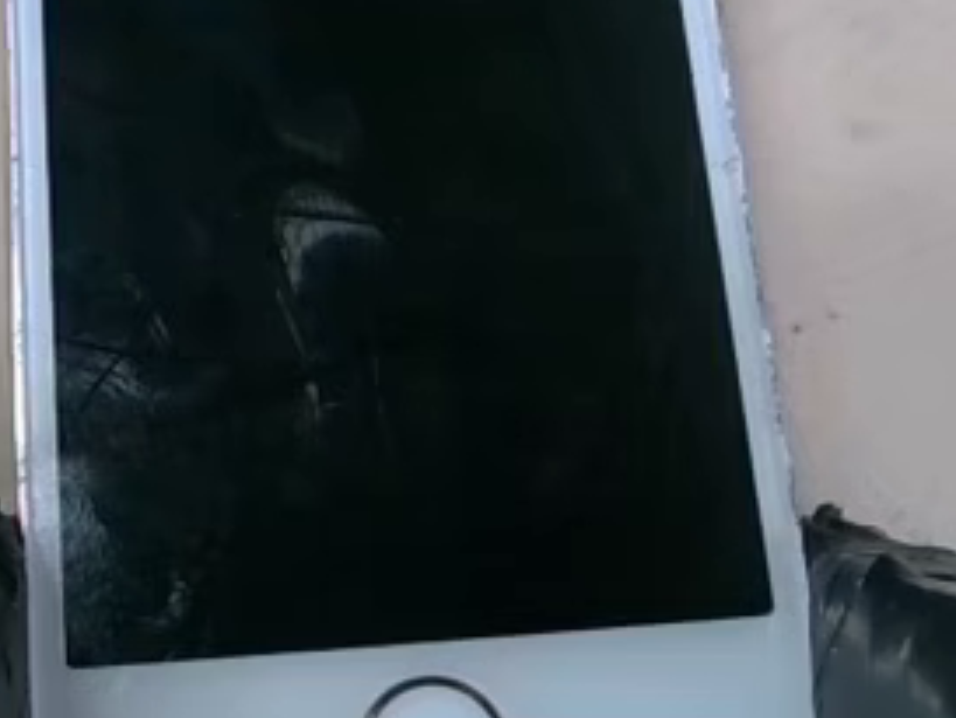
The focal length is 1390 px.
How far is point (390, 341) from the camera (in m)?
0.102
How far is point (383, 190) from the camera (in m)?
0.104
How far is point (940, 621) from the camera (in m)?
0.078
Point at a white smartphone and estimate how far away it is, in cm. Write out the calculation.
Pixel: (418, 572)
Edge pixels: (19, 266), (747, 235)
Span in pixels = sqrt((747 - 19)^2 + (266 - 235)^2) = 729 px
Physical span: about 5.4 cm
Depth = focal length * physical span / span in pixels = 1390 * 5.4 / 729 = 10.3 cm
